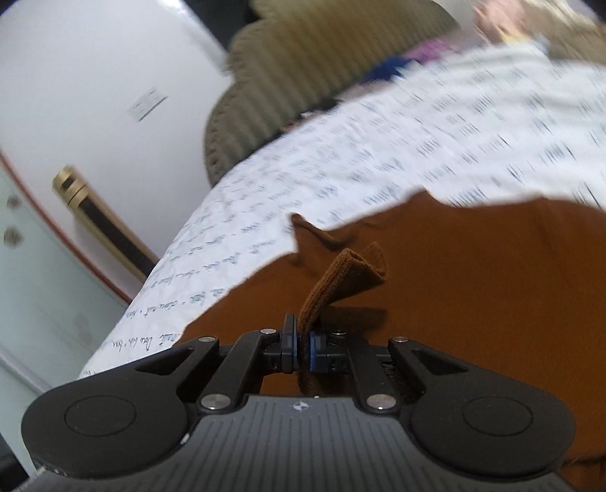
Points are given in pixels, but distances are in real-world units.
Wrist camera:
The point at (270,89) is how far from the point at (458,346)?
It comes to 135.3 centimeters.
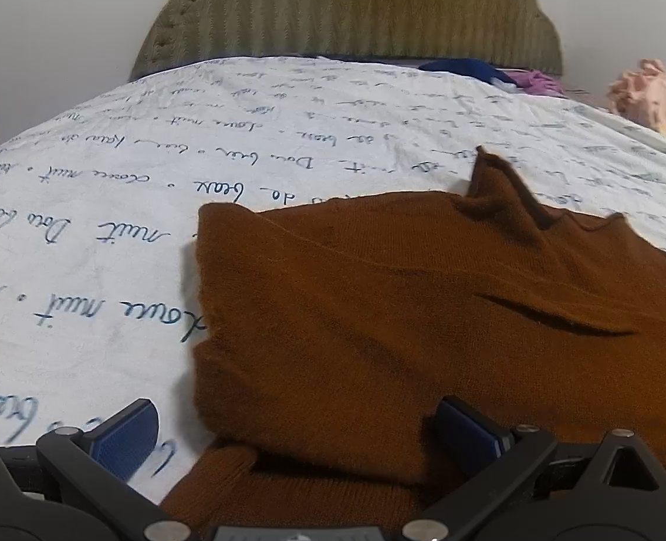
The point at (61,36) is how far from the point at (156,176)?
It comes to 97.5 centimeters.
